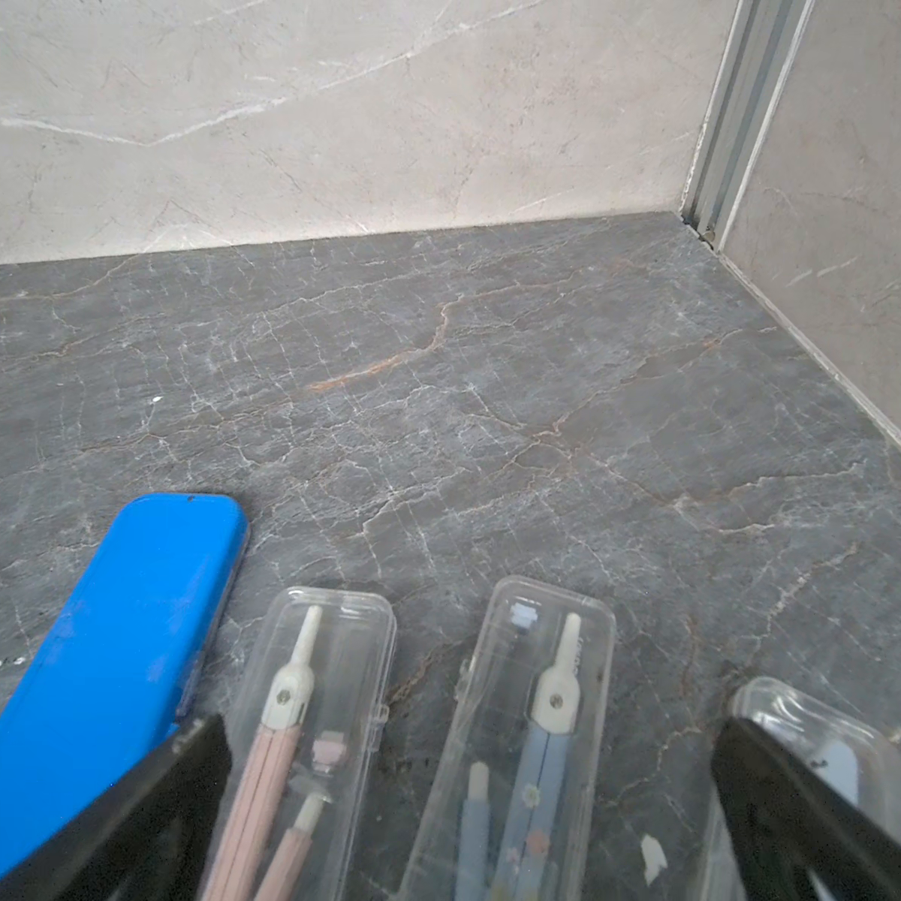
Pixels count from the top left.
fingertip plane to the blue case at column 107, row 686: 0.05 meters
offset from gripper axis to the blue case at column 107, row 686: 0.12 meters left, 0.05 meters down
